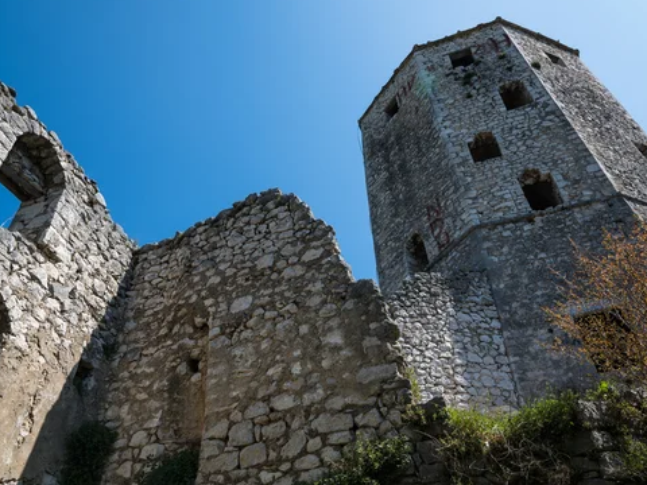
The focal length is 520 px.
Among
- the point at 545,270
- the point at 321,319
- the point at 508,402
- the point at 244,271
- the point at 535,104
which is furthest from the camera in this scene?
the point at 535,104

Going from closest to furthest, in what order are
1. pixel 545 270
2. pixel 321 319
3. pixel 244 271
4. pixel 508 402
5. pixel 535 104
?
1. pixel 321 319
2. pixel 244 271
3. pixel 508 402
4. pixel 545 270
5. pixel 535 104

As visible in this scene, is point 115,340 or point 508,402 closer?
point 115,340

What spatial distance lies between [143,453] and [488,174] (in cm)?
1028

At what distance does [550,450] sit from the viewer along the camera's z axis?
369cm

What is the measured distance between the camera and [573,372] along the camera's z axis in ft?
28.6

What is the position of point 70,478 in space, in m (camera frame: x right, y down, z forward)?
(-2.51, 2.35, 4.95)

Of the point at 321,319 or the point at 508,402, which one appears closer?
the point at 321,319

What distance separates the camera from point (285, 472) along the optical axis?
438 cm

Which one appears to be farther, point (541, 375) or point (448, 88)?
point (448, 88)

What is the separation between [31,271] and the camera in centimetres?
545

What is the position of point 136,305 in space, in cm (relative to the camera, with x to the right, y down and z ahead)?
(-253, 85, 683)

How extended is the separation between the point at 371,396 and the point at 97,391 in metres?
3.36

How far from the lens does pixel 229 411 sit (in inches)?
198

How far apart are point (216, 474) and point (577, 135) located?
11.8m

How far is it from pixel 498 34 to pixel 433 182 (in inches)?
268

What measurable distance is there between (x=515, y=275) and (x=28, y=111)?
28.9 ft

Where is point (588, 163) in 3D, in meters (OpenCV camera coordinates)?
(5.98, -1.78, 12.11)

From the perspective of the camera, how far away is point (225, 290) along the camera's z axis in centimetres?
622

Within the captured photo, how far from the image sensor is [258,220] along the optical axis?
21.9ft

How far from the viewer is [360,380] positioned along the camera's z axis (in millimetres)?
4653

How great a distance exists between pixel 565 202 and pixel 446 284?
3481mm

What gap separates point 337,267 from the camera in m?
5.65
